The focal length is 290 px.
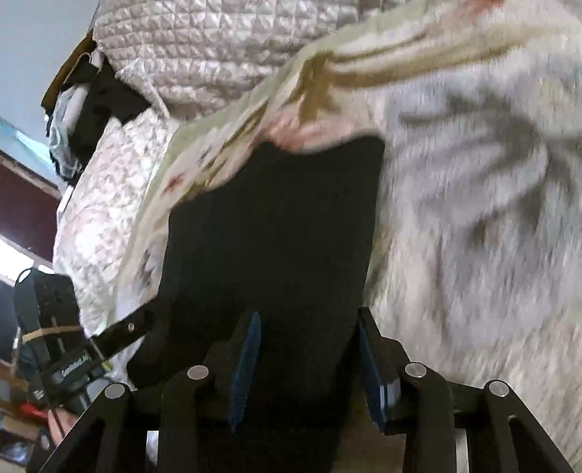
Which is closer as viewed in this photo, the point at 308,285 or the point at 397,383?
the point at 397,383

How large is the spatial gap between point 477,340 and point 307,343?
0.07 metres

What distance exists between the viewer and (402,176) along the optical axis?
13.9 cm

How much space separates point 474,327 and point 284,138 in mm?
219

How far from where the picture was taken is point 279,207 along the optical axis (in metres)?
0.16

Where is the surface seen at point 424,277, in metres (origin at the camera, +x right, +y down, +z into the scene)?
(0.054, 0.016, 0.106)

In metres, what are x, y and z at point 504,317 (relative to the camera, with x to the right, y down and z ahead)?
(0.073, 0.027, 0.075)

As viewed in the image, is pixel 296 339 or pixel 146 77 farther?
pixel 146 77

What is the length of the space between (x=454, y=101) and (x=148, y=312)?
0.25 m

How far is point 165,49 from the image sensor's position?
444 millimetres

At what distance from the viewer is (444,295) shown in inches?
3.75

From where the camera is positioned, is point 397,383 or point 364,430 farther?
point 364,430

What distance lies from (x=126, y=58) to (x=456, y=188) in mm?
706

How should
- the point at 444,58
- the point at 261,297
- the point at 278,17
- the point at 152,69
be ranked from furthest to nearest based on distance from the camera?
the point at 152,69 → the point at 278,17 → the point at 444,58 → the point at 261,297

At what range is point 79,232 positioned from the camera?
444 millimetres

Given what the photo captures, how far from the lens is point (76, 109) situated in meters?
0.52

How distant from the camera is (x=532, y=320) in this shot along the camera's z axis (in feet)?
0.22

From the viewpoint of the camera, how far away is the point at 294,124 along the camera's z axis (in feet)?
0.83

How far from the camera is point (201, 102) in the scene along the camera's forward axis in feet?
1.75

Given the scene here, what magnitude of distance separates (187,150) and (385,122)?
1.401 ft

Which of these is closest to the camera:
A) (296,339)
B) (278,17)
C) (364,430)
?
(364,430)

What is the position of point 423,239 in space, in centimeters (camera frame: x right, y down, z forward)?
(5.7, 0.1, 11.4)

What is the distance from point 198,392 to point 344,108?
8.77 inches
